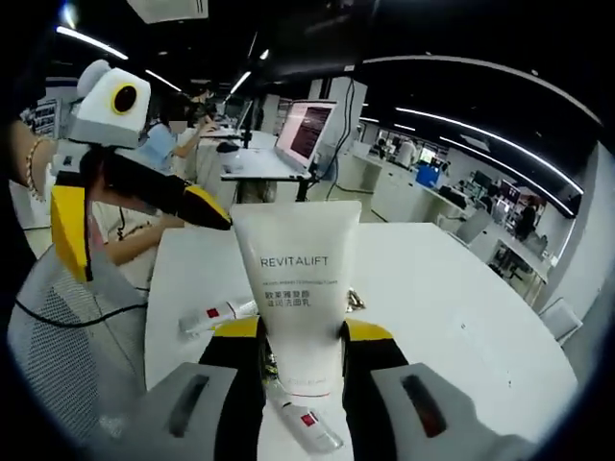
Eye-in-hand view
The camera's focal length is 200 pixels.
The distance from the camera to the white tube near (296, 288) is 95 mm.
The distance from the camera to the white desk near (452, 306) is 395 mm.
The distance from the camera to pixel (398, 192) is 2521 mm.
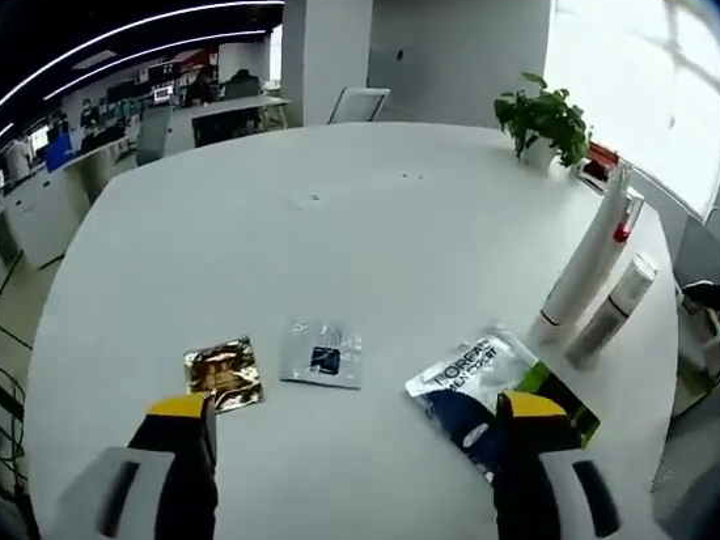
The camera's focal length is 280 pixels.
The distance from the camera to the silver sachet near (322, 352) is 219 mm.
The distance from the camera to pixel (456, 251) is 340 mm.
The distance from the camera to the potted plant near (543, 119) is 641 mm.
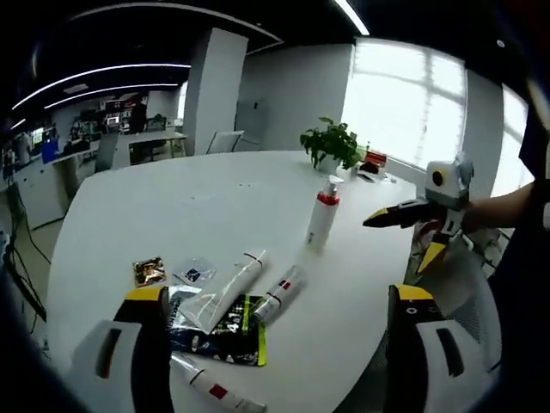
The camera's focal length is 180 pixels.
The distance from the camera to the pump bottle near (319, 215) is 360 mm.
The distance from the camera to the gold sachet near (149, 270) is 257 mm.
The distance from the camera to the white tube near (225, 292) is 244 mm.
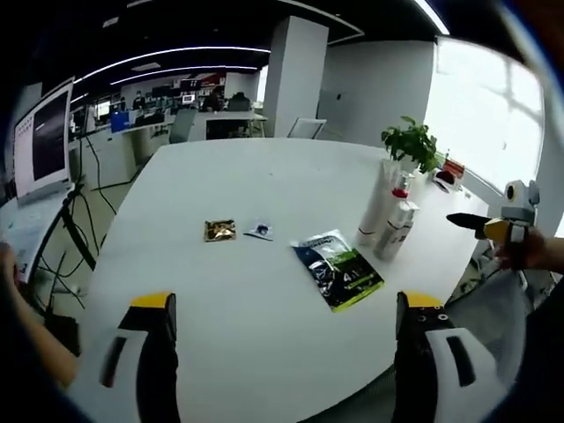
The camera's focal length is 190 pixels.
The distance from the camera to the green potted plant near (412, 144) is 799 mm.
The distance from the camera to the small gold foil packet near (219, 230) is 362 mm.
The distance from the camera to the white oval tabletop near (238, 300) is 244 mm.
